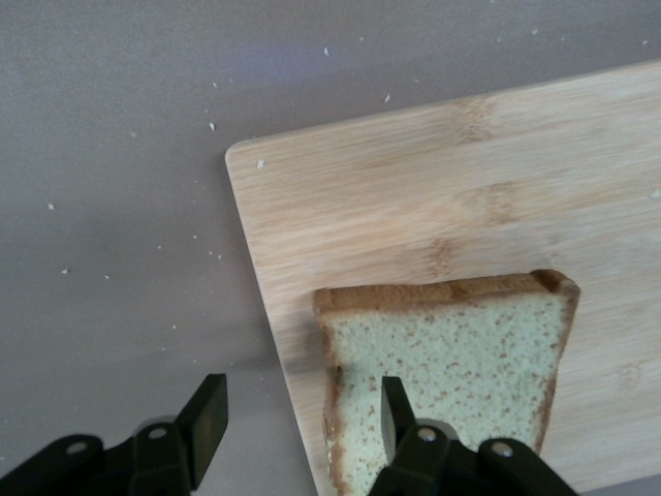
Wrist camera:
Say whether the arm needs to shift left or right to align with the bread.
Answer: right
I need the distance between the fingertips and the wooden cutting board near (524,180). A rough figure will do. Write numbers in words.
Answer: thirteen centimetres
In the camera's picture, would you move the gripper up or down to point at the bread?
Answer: up
